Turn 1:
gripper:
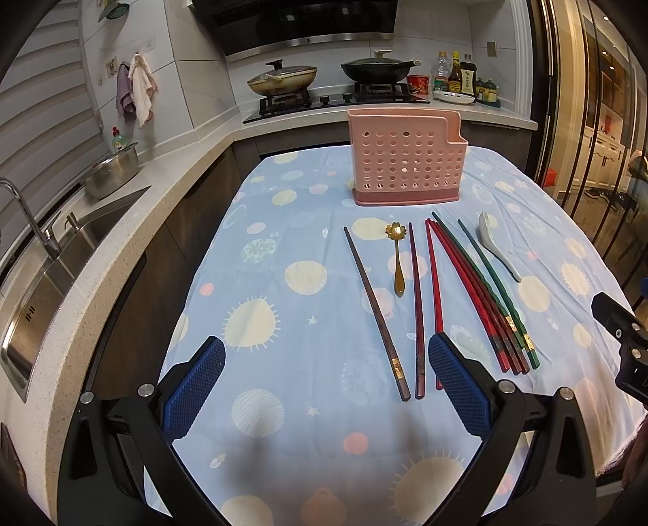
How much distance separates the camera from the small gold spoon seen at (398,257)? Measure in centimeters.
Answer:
29.4 centimeters
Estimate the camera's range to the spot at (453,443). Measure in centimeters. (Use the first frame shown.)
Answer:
13.9 centimeters
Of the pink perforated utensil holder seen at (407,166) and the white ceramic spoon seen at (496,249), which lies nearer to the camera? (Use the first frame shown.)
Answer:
the white ceramic spoon
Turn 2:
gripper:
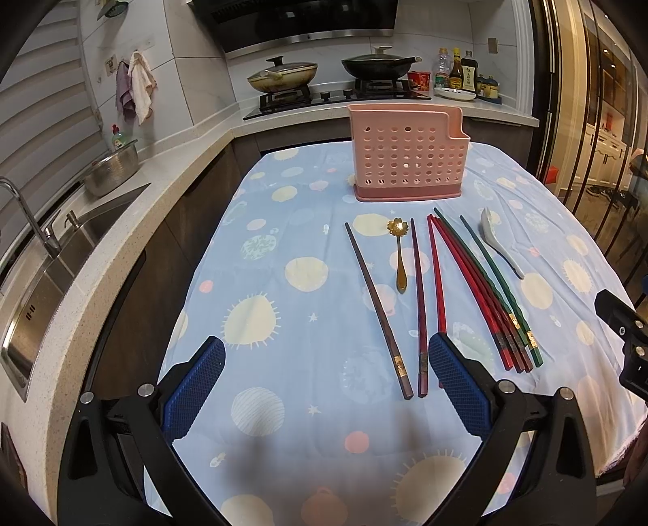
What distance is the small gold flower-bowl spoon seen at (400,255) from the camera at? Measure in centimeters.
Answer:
28.8 centimeters
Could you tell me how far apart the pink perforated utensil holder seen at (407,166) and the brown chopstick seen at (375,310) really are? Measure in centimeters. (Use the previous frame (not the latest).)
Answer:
22.0 centimeters
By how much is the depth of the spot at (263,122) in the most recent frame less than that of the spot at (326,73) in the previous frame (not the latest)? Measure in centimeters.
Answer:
31.2 centimeters
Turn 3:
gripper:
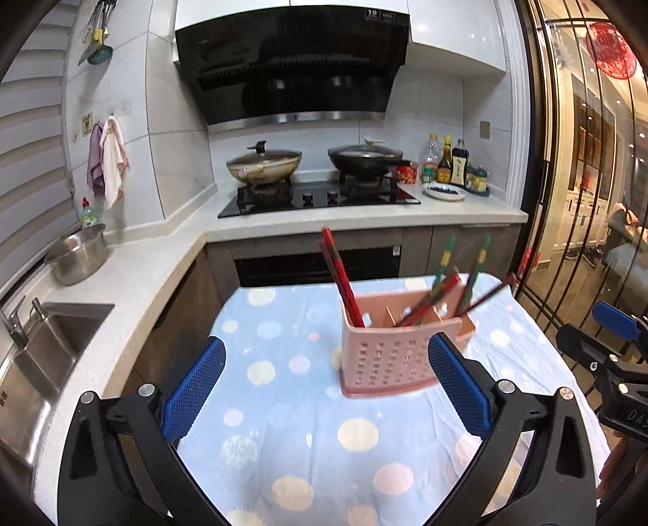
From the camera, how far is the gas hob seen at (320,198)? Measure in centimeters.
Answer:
94.4 centimeters
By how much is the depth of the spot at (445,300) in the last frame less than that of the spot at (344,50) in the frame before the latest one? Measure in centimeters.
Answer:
64.2 centimeters
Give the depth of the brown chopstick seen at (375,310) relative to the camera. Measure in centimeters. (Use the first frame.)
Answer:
24.5 centimeters
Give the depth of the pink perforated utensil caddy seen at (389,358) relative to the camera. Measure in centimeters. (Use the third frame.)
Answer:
27.6 centimeters
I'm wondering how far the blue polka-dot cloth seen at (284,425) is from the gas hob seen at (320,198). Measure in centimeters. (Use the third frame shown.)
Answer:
81.2 centimeters
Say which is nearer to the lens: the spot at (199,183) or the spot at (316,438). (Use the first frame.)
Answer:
the spot at (316,438)
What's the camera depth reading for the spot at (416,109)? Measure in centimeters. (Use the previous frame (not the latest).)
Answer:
31.7 centimeters
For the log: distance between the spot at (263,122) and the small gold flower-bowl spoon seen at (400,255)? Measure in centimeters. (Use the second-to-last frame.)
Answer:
73.2 centimeters
